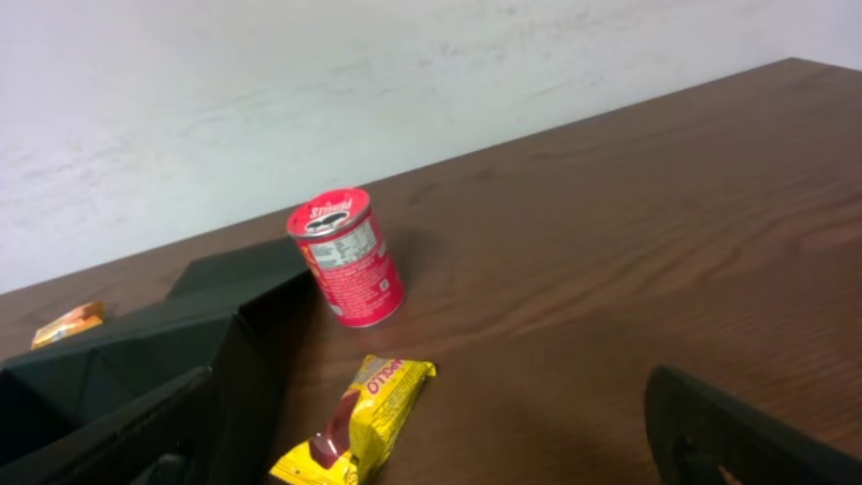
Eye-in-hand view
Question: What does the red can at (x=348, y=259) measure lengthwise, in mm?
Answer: 119 mm.

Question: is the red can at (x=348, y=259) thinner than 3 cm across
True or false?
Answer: False.

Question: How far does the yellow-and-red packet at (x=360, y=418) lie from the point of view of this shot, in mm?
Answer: 271 mm.

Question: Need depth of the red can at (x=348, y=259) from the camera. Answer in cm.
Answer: 34.4 cm.

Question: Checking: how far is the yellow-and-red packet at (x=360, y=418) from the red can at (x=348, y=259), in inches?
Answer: 4.8 in.

